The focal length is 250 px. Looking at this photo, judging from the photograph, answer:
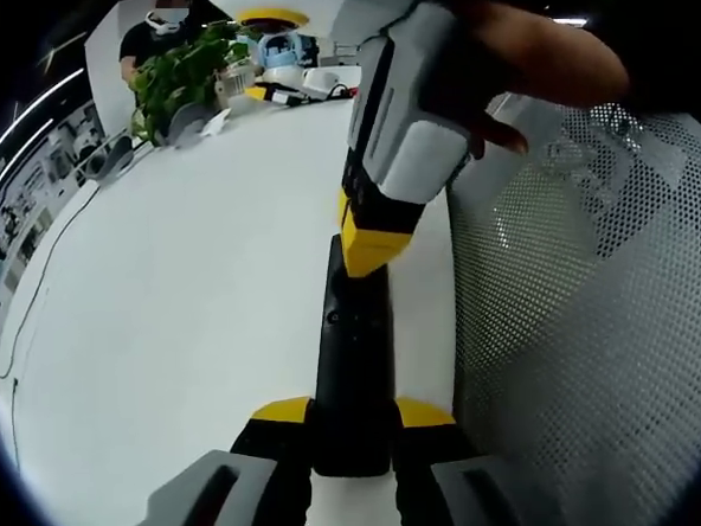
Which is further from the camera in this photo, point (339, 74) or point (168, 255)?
point (339, 74)

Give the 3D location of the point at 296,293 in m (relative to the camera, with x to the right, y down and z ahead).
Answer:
(-0.037, 0.020, 0.167)

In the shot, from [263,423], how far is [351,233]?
89 mm

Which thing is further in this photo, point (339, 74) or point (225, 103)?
point (339, 74)

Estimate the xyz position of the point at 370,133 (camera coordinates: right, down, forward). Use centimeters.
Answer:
(0.9, -6.3, 10.9)

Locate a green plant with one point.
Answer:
(182,71)

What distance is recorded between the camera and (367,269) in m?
0.137

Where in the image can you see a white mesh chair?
(580,325)

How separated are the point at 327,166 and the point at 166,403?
0.277m

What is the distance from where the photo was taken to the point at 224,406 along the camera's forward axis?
117 millimetres

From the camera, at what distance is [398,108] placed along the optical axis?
0.207 feet

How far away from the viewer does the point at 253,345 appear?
5.64 inches

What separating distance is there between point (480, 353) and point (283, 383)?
119 mm

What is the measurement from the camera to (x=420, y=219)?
0.210 meters

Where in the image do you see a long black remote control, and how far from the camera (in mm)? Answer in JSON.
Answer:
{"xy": [347, 350], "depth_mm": 123}

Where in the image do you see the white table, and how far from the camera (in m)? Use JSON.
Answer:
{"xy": [177, 278], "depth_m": 0.179}

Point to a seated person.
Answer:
(158,30)

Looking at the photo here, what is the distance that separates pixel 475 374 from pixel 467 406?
0.020m

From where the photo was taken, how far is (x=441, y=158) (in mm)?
70

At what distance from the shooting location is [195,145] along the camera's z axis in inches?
15.16

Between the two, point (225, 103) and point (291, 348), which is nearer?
point (291, 348)

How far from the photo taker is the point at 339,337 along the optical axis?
0.128 m
